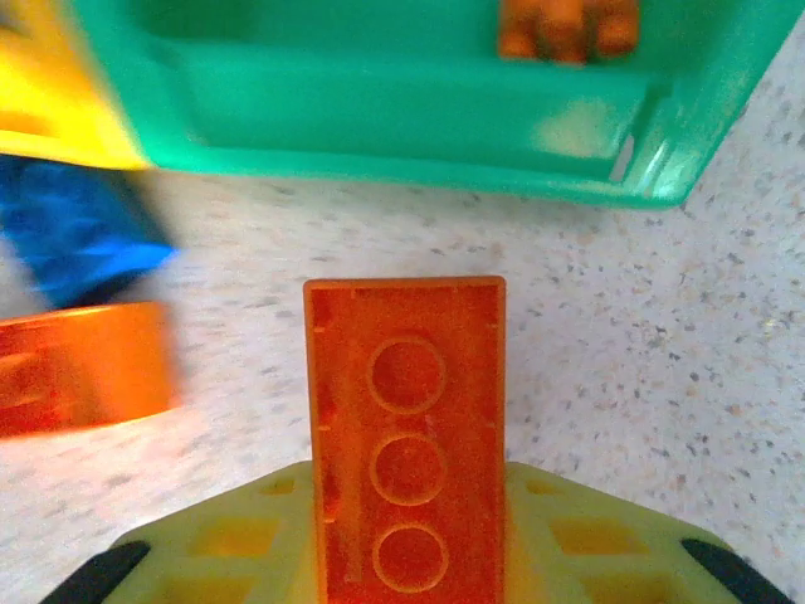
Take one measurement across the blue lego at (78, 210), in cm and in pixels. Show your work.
Physical size: about 3.2 cm
Edge pixels: (17, 252), (124, 180)
Size in pixels = sqrt((124 - 17)^2 + (252 - 180)^2) = 129 px
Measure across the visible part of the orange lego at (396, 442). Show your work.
Physical size: about 3.1 cm
Edge pixels: (313, 444), (502, 440)
Size in pixels = sqrt((502 - 313)^2 + (444 - 440)^2) = 189 px
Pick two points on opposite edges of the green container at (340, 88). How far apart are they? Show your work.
Physical size: about 11.6 cm
Edge pixels: (123, 103), (743, 103)
Size in pixels = 743 - 123 = 620 px
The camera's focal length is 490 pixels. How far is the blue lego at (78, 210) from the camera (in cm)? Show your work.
Depth = focal length * physical size / size in pixels = 490 * 3.2 / 129 = 12.2 cm
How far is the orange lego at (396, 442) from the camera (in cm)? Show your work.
Depth = focal length * physical size / size in pixels = 490 * 3.1 / 189 = 8.0 cm
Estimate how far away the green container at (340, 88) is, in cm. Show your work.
Depth = focal length * physical size / size in pixels = 490 * 11.6 / 620 = 9.2 cm
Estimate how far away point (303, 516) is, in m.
0.069
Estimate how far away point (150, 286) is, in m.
0.144
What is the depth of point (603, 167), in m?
0.100
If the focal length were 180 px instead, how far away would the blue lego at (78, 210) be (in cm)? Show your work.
Depth = focal length * physical size / size in pixels = 180 * 3.2 / 129 = 4.5 cm
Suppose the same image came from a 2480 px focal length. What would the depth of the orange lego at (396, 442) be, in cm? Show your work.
Depth = focal length * physical size / size in pixels = 2480 * 3.1 / 189 = 40.7 cm
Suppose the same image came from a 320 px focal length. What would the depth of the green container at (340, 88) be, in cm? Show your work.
Depth = focal length * physical size / size in pixels = 320 * 11.6 / 620 = 6.0 cm
